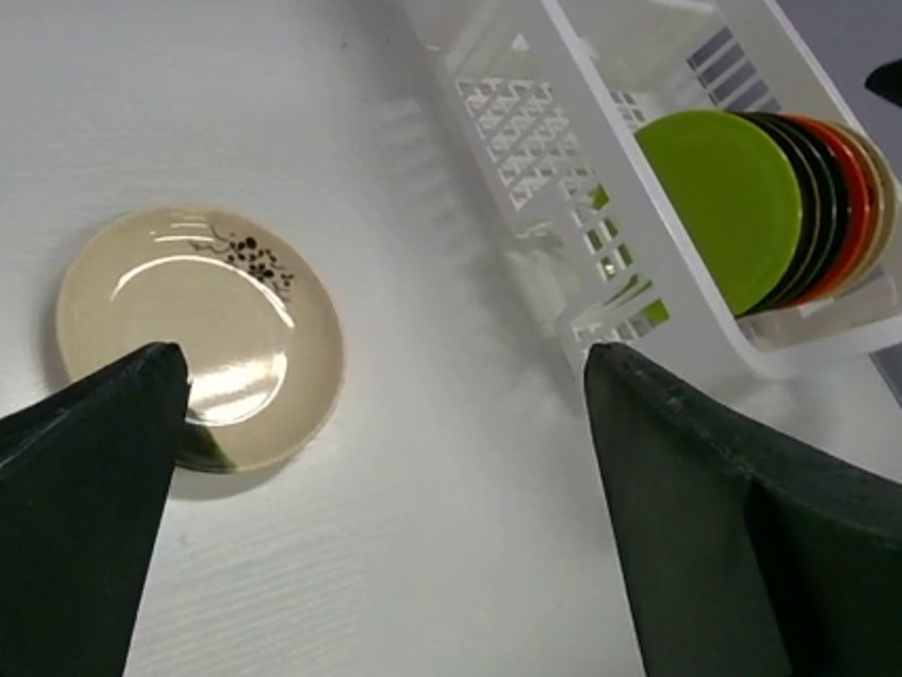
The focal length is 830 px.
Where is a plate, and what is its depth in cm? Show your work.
Position in the image: (201, 336)
Edge pixels: (89, 241), (324, 426)
Span in pixels = sqrt((324 - 89)^2 + (426 - 241)^2) = 299 px
Physical span: about 15.2 cm
Distance from the camera = focal length * physical span / span in pixels = 830 * 15.2 / 299 = 42.2 cm
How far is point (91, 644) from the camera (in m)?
0.107
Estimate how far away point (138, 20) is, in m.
0.527
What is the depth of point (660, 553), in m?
0.106
